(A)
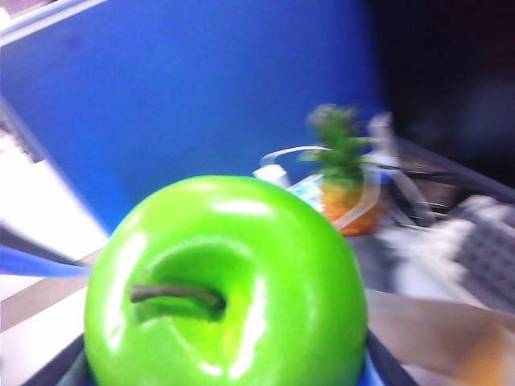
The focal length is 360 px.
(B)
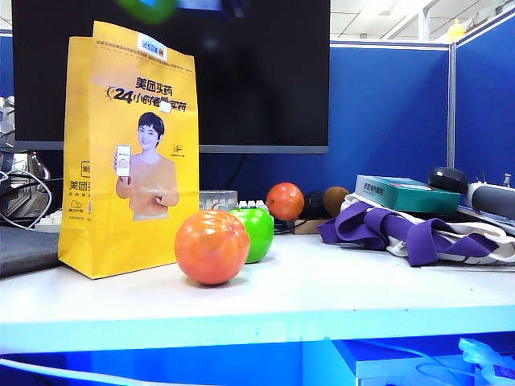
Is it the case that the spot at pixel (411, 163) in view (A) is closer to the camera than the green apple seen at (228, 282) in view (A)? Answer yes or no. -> no
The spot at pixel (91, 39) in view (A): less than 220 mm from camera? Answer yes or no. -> no
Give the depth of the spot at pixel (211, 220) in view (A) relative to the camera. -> Estimated at 89 mm.
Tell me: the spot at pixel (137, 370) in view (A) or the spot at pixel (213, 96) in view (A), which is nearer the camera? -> The spot at pixel (137, 370) in view (A) is nearer.
